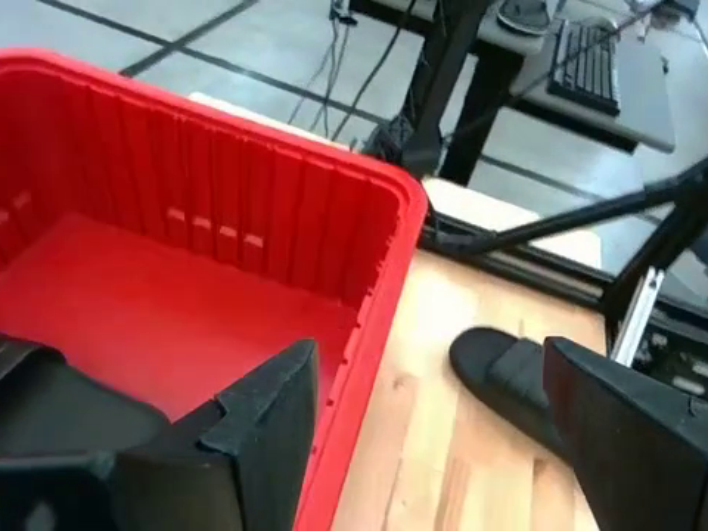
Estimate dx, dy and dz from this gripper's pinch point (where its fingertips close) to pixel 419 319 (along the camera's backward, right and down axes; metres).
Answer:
(-0.512, 0.068, 0.050)

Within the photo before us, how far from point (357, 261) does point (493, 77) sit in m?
0.688

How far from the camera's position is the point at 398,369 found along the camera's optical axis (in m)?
0.566

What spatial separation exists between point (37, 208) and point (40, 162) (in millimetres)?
56

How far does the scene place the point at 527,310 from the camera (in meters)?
0.660

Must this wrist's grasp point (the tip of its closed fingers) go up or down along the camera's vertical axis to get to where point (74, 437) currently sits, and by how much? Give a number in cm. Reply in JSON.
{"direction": "down", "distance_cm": 12.6}

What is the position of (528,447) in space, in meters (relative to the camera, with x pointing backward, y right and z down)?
(-0.520, 0.197, 0.205)

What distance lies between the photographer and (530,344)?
553 mm

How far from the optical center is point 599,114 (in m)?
1.024

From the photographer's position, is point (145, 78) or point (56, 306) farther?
point (145, 78)

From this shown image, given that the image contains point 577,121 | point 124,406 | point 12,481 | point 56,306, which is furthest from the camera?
point 577,121

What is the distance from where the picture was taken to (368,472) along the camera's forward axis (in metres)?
0.480

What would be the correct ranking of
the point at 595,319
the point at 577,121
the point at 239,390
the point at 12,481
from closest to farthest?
1. the point at 12,481
2. the point at 239,390
3. the point at 595,319
4. the point at 577,121

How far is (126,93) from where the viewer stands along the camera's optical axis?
1.634 ft

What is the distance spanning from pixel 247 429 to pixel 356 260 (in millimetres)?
482

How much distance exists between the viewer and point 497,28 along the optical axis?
3.221 ft

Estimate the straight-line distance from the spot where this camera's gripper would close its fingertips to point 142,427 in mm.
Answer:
403

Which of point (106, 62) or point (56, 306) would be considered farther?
point (106, 62)

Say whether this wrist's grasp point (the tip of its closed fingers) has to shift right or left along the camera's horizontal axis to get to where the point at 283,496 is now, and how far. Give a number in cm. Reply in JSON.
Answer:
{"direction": "left", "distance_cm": 3.0}

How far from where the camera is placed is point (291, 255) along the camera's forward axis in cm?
57.5

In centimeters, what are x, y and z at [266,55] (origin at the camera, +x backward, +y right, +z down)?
(-290.9, -52.1, -125.9)

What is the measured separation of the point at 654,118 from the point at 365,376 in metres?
1.093

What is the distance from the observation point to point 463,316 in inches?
25.00

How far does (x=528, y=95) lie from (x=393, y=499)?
0.911 metres

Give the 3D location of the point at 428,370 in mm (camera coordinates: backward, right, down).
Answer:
(-570, 90, 127)

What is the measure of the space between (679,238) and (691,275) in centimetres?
189.0

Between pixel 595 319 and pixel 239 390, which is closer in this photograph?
pixel 239 390
